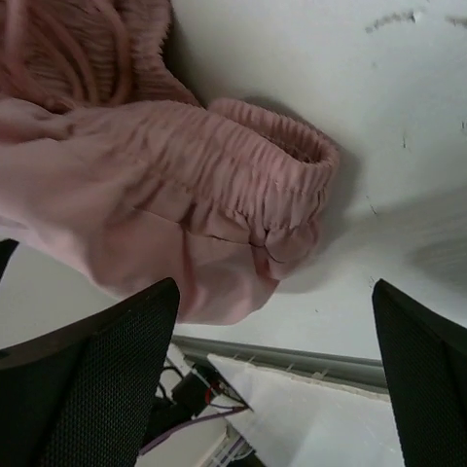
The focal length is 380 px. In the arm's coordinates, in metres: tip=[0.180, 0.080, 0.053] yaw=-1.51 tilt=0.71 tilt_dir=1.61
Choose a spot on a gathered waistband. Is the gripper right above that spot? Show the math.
Gathered waistband: pixel (271, 185)
Going straight down, the gripper lands at: (313, 246)
Error right in the picture ≈ -0.016 m
Error up in the picture ≈ 0.030 m
Picture right, in the arm's axes = (cos(yaw), sin(yaw)) = (cos(-1.51), sin(-1.51)) = (0.061, -0.998)
Picture up, in the arm's axes = (-sin(yaw), cos(yaw)) = (0.998, 0.061)
Move = error right × picture right + error up × picture up = -0.016 × (0.061, -0.998) + 0.030 × (0.998, 0.061) = (0.029, 0.018) m
Target = tip + move = (0.180, 0.080) + (0.029, 0.018) = (0.209, 0.098) m
Length of the move = √(0.029² + 0.018²) = 0.034 m
Lined up (within 0.02 m)? 0.034 ≥ 0.02, so no
